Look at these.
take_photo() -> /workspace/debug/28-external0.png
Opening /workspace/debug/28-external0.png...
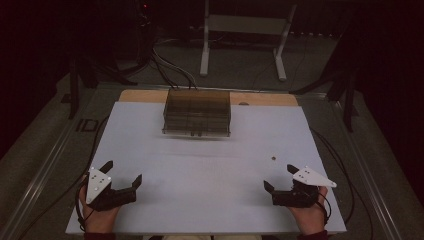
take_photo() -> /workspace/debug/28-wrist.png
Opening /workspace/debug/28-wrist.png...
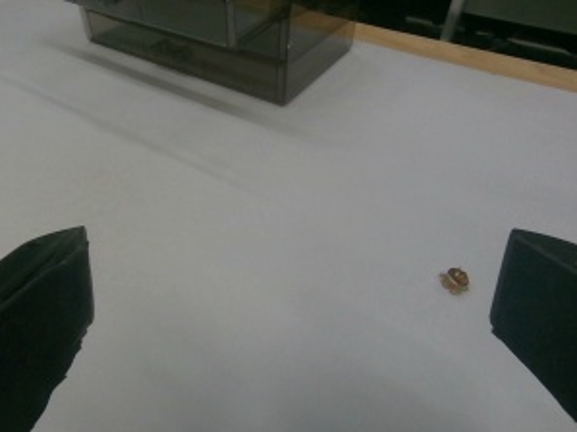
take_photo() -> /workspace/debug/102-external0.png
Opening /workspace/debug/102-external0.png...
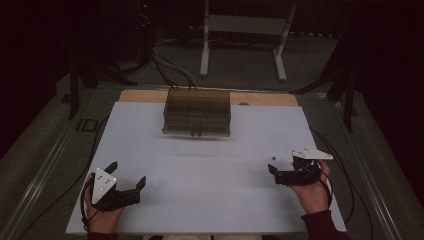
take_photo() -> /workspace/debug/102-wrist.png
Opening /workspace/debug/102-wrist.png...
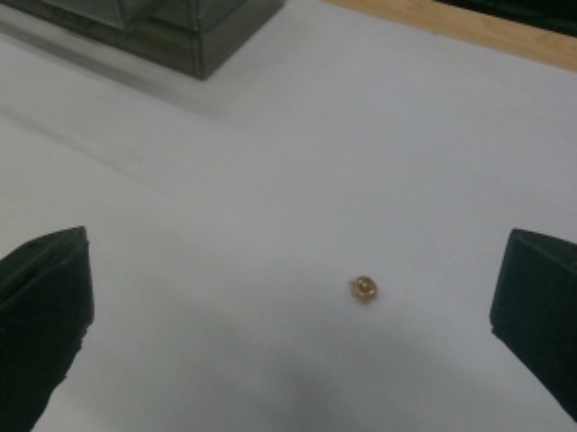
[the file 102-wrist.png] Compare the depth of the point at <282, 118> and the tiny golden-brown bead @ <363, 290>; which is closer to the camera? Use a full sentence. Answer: Between the tiny golden-brown bead @ <363, 290> and the point at <282, 118>, the nearer to the camera turns out to be the tiny golden-brown bead @ <363, 290>.
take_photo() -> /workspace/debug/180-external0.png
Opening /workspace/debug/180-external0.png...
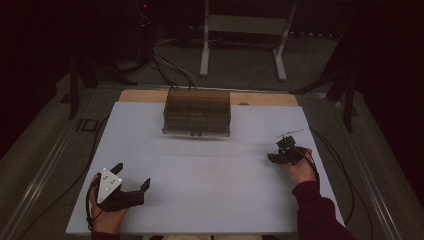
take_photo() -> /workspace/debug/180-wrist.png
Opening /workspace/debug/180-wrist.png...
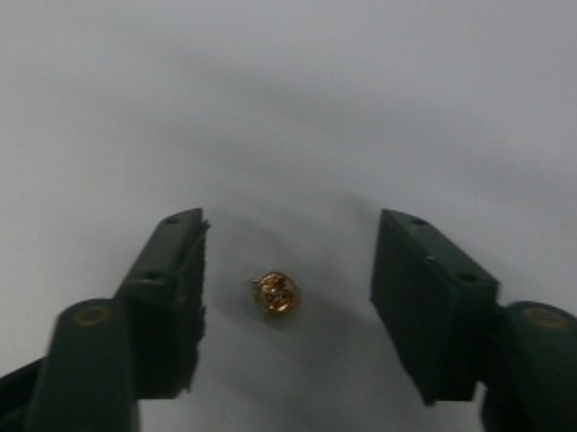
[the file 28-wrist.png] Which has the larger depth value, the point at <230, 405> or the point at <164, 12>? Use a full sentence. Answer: From the camera's viewpoint, the farther of the point at <230, 405> and the point at <164, 12> is the point at <164, 12>.
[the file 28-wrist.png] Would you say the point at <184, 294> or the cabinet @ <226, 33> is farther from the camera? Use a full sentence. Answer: Between the point at <184, 294> and the cabinet @ <226, 33>, the object deeper in the scene is the cabinet @ <226, 33>.
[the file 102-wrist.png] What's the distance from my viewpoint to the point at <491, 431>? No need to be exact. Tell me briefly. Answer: The point at <491, 431> sits 18 cm from the camera.
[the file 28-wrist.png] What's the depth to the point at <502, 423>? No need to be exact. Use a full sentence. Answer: The z-distance from the camera to the point at <502, 423> is 18 cm.
